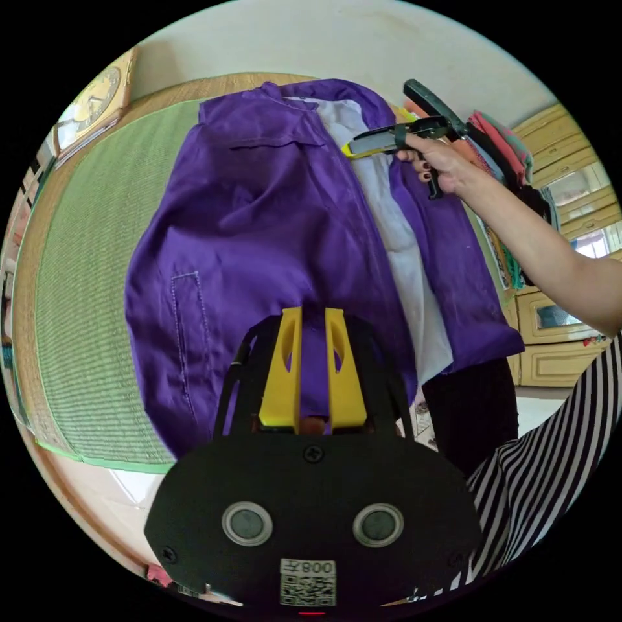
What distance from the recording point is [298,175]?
188 mm

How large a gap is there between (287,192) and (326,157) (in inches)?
3.71

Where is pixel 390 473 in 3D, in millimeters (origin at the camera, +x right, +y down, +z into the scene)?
(23, 47, 40)

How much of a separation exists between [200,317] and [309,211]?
0.159 meters

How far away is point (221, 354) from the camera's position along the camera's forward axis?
14.9 cm

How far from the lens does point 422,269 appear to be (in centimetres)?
22.5

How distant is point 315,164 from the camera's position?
195mm

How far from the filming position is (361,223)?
196 mm

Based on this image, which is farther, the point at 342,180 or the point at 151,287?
the point at 342,180

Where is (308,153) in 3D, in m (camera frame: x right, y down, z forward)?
(-0.008, -0.231, 0.195)

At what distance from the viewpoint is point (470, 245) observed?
0.273 meters

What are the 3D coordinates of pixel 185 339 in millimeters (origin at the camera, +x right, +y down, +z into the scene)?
(-122, 20, 146)

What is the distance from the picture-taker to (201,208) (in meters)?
0.153

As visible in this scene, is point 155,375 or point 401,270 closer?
point 155,375

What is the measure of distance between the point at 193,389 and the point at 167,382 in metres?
0.029

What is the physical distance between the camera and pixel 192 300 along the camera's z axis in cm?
15.0

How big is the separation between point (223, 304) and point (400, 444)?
6.41 inches

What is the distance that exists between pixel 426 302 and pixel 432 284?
0.038m

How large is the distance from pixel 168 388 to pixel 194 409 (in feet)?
0.107

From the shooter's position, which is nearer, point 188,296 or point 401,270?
point 188,296

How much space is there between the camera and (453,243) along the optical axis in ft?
0.843
